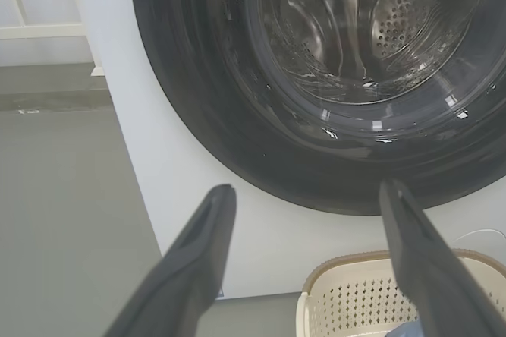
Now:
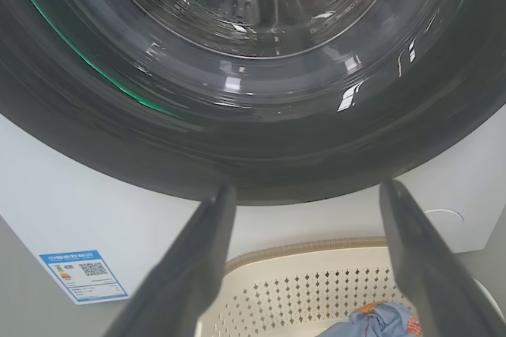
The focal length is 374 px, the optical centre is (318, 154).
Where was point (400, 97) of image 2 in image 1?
[469, 136]
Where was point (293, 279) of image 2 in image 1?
[370, 283]
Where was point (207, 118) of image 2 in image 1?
[329, 147]
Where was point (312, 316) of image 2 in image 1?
[380, 319]
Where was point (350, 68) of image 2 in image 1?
[426, 116]
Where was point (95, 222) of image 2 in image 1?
hidden
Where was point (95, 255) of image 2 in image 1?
hidden
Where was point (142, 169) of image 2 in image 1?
[277, 183]
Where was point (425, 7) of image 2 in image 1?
[489, 73]
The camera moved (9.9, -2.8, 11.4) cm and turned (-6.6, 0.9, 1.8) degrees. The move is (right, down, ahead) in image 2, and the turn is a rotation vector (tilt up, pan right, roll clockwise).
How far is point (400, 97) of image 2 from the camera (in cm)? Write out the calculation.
Same point in image 1: (469, 136)
Lens distortion: small
Corrected for the turn = (469, 136) rotated by (6.6, -0.9, -1.8) degrees = (463, 88)
Disparity in x = 463 - 400 = 63 px
Pixels from centre = 463 - 318 = 145 px
Depth = (focal length * move right - pixels from centre * move ahead) / disparity = (374 * 9.9 - 145 * 11.4) / 63 = (3702.6 - 1653) / 63 = 2049.6 / 63 = 32.5 cm
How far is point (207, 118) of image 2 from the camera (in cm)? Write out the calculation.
Same point in image 1: (329, 147)
Lens distortion: small
Corrected for the turn = (329, 147) rotated by (6.6, -0.9, -1.8) degrees = (322, 103)
Disparity in x = 322 - 207 = 115 px
Pixels from centre = 322 - 318 = 4 px
Depth = (focal length * move right - pixels from centre * move ahead) / disparity = (374 * 9.9 - 4 * 11.4) / 115 = (3702.6 - 45.6) / 115 = 3657 / 115 = 31.8 cm
